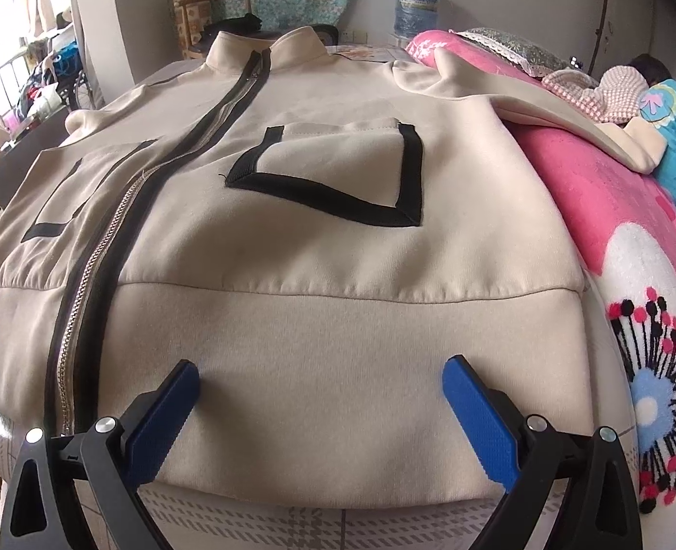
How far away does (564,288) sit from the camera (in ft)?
0.338

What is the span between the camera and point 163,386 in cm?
8.0

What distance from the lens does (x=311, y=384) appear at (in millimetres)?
106

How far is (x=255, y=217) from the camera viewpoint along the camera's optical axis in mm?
140

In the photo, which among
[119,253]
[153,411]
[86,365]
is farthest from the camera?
[119,253]

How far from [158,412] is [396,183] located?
0.170 meters

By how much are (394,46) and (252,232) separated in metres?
0.629

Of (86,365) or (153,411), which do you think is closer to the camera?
(153,411)

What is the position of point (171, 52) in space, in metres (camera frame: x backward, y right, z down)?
(-1.287, -1.036, -1.449)

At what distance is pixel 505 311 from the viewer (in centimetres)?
11.2

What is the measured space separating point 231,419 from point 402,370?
67 millimetres

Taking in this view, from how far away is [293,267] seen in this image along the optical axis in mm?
135

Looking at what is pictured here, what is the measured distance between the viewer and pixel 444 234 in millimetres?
152

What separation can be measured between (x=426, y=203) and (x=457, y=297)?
71 mm

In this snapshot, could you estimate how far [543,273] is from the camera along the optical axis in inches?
4.36

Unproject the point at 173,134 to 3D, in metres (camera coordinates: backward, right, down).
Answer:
(-0.233, -0.156, -0.137)

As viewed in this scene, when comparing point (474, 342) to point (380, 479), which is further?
point (474, 342)
